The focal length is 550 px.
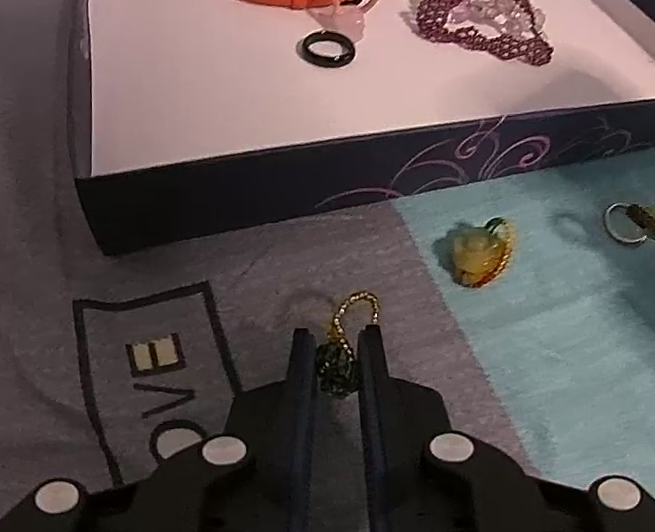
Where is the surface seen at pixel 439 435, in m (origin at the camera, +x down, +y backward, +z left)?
(0.029, -0.088, -0.019)

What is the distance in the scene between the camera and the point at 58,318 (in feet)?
0.439

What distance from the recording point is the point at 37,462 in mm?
112

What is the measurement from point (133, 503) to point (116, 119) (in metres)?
0.143

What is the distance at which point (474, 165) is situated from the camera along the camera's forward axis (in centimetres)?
16.9

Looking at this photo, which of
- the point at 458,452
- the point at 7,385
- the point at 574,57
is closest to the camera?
the point at 458,452

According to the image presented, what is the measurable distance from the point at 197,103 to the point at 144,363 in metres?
0.099

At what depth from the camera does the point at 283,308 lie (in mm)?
146

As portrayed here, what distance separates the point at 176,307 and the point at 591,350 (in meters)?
0.120

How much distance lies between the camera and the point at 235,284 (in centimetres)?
14.8

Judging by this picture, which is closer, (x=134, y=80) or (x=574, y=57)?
(x=134, y=80)

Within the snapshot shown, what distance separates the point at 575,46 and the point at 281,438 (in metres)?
0.249

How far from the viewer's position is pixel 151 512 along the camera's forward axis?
0.068m

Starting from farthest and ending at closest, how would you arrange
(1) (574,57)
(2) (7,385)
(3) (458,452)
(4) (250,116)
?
(1) (574,57) → (4) (250,116) → (2) (7,385) → (3) (458,452)

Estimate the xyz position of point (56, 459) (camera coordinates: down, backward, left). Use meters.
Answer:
(0.048, -0.113, 0.064)

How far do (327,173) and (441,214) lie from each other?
0.044 meters

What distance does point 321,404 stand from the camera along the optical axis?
0.132 meters

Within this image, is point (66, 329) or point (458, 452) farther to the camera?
point (66, 329)

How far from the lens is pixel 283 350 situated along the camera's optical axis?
0.456ft

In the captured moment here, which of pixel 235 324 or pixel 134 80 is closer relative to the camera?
pixel 235 324

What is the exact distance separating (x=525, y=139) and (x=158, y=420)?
13.7cm

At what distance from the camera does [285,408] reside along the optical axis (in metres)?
0.095

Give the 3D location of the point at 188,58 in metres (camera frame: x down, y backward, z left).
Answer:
(-0.081, -0.199, 0.055)
